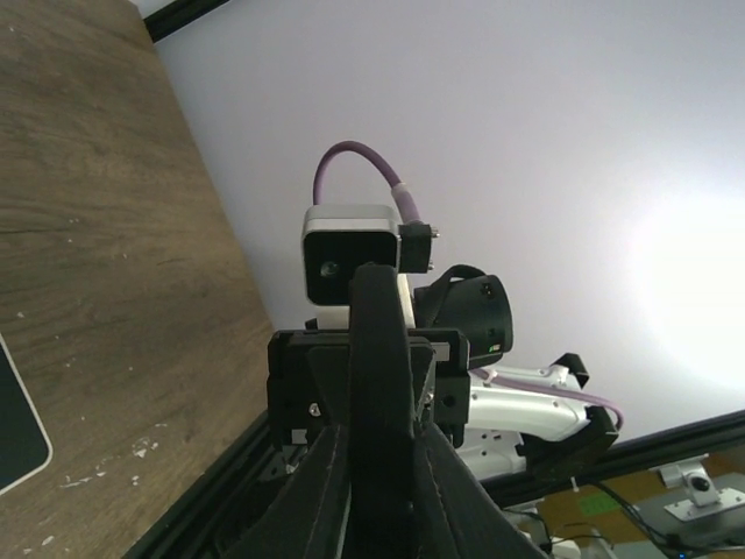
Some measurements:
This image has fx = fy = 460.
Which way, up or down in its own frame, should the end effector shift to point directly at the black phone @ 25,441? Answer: down
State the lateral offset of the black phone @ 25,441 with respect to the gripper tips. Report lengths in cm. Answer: left by 26.6 cm
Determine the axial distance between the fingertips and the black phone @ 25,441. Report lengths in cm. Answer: 18.6 cm
